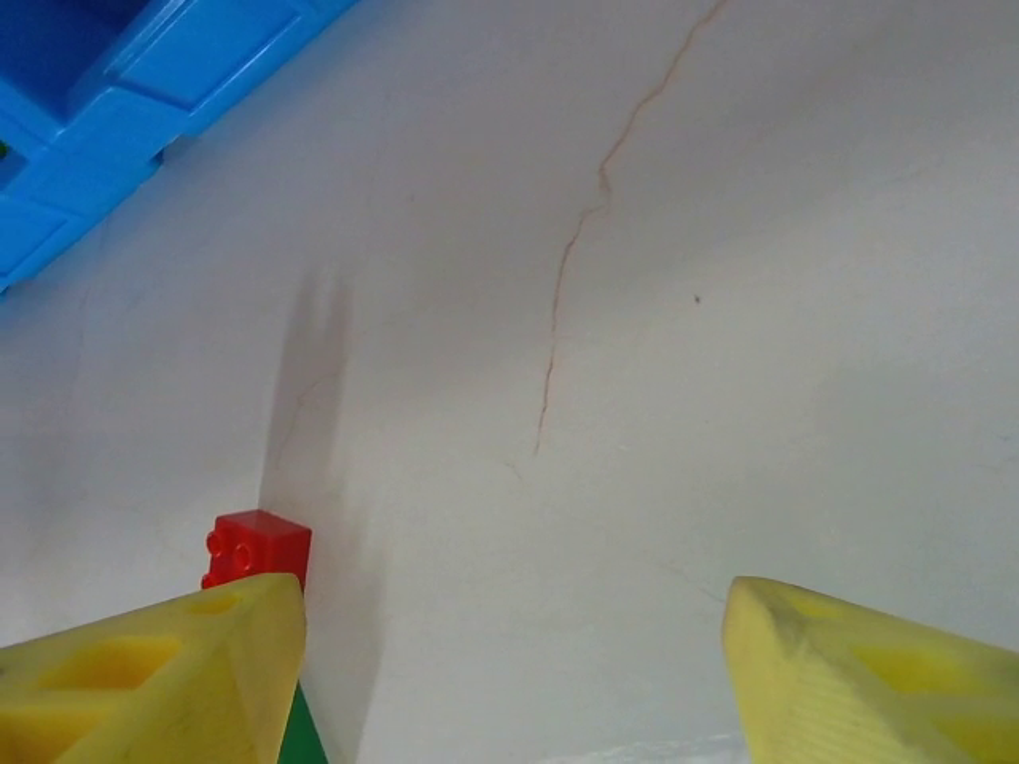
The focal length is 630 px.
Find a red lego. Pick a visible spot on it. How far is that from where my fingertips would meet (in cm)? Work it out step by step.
Where the fingertips would meet: pixel (515, 605), depth ≈ 9.4 cm
Red lego: pixel (255, 549), depth ≈ 22.1 cm
Forward = object depth − fingertip depth = 22.1 − 9.4 = 12.7 cm
Right of the fingertips ≈ -9.0 cm
Down from the fingertips ≈ 2.6 cm
Straight-line distance = √(forward² + right² + down²) = √(12.7² + (-9.0)² + 2.6²) = 15.8 cm
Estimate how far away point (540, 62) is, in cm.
19.5
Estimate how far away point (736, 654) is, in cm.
9.0
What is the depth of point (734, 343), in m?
0.16
